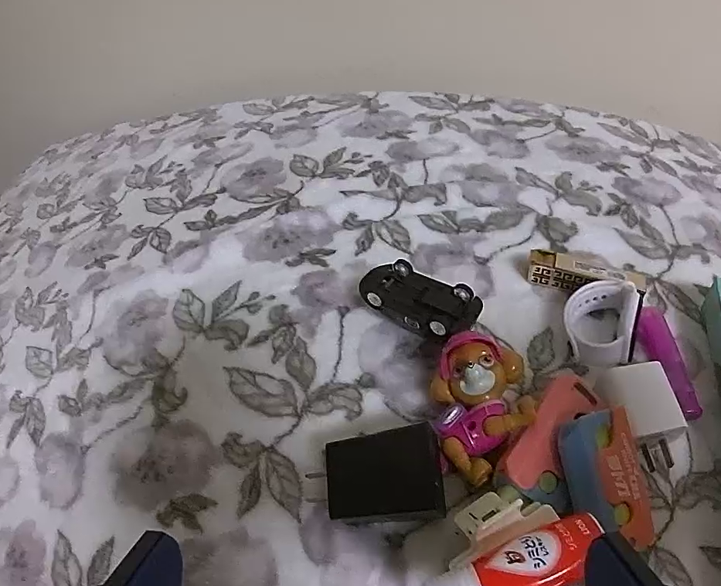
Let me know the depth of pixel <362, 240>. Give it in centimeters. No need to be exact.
approximately 36 cm

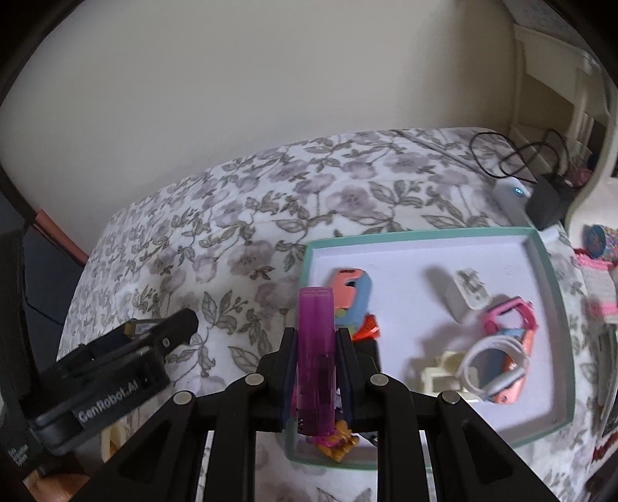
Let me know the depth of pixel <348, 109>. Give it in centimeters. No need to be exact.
approximately 41 cm

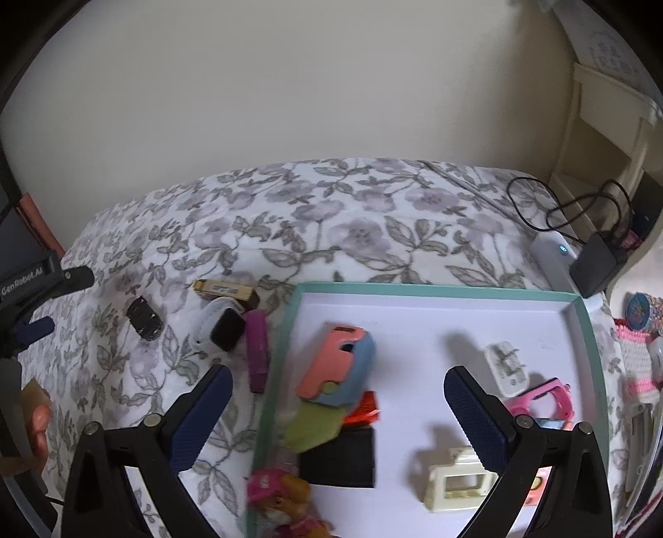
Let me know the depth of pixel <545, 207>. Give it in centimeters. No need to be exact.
approximately 30 cm

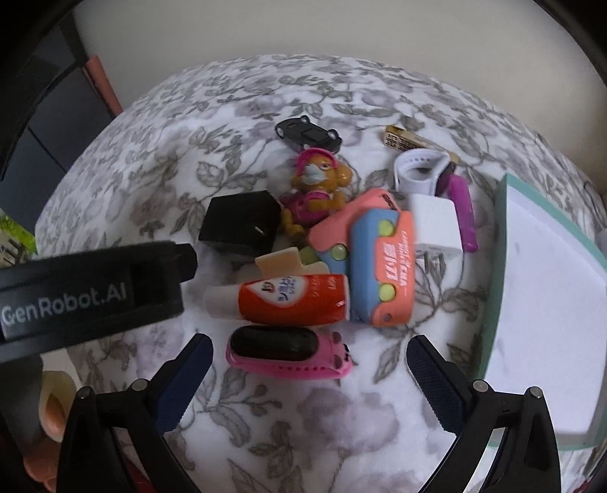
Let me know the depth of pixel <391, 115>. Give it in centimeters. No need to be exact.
approximately 23 cm

